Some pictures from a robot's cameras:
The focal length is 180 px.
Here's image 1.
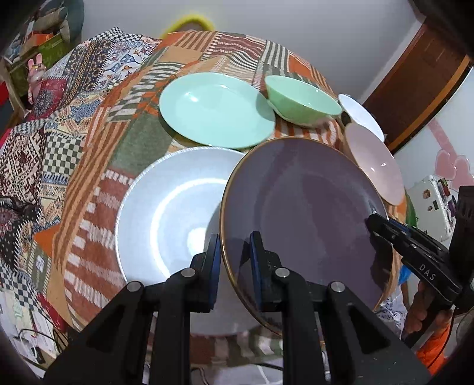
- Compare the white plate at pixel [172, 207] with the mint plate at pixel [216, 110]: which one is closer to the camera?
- The white plate
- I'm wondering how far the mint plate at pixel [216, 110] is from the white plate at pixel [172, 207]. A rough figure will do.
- 17 centimetres
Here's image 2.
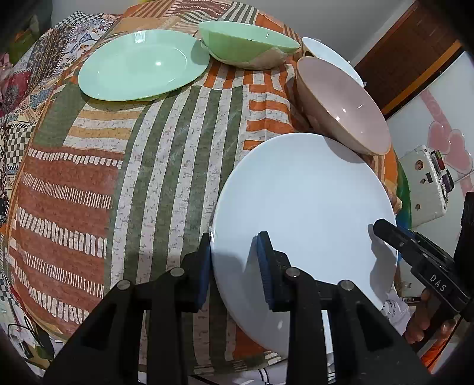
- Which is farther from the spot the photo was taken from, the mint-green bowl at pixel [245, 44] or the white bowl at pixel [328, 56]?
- The white bowl
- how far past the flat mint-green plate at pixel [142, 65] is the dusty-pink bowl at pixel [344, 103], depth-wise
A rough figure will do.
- 4 centimetres
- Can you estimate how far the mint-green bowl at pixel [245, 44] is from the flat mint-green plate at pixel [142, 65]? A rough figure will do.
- 14 centimetres
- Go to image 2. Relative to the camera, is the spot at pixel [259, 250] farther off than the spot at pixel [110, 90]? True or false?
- False
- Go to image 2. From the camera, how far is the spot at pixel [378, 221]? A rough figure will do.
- 14 centimetres
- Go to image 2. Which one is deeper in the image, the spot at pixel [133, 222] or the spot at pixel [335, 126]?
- The spot at pixel [335, 126]
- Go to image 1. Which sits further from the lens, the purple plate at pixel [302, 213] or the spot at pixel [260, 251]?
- The purple plate at pixel [302, 213]
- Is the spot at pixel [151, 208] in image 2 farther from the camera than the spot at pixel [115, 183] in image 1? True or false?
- False
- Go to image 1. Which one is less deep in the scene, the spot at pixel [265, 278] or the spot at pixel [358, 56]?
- The spot at pixel [265, 278]
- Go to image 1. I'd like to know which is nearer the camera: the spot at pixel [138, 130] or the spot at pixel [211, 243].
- The spot at pixel [211, 243]
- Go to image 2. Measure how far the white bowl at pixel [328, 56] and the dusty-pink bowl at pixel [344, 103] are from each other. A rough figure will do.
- 17 centimetres
